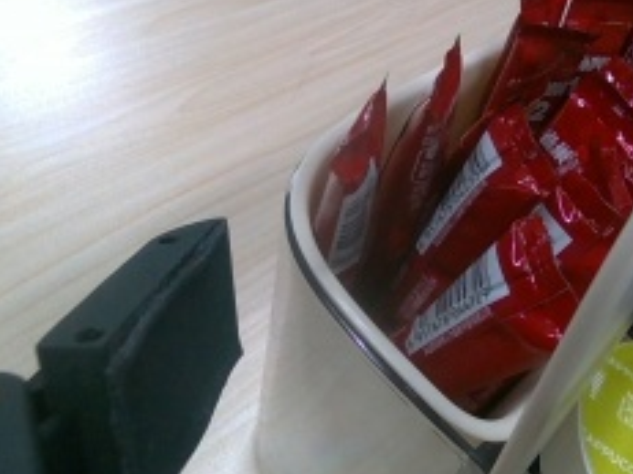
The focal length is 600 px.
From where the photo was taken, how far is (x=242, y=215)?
29.7cm

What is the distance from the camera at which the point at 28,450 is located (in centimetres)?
6.1

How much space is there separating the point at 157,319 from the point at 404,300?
0.089 metres

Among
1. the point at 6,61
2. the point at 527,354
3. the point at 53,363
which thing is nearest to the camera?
the point at 53,363

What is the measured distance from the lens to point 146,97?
0.336 metres

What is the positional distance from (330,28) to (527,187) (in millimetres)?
322

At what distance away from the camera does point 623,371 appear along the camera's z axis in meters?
0.133

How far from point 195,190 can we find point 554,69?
19.0 centimetres

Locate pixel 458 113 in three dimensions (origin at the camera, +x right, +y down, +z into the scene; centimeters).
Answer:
(4.2, -3.6, 16.9)

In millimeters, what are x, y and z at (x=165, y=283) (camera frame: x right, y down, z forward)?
(-20, 6, 83)

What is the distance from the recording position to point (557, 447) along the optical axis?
0.132 metres

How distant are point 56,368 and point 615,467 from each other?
0.110 meters

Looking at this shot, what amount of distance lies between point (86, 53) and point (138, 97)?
0.045 m

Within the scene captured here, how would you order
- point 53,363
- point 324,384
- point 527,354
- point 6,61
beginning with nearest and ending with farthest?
point 53,363, point 527,354, point 324,384, point 6,61

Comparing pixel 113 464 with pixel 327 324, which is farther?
pixel 327 324

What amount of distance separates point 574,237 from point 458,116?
0.061 metres

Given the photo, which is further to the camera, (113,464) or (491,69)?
(491,69)

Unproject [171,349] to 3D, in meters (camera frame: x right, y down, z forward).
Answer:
(-0.019, 0.015, 0.082)

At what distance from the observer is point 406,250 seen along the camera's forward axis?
154 mm

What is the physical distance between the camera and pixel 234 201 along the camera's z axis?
301 millimetres

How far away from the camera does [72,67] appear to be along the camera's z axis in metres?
0.342

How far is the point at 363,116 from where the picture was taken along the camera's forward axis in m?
0.116
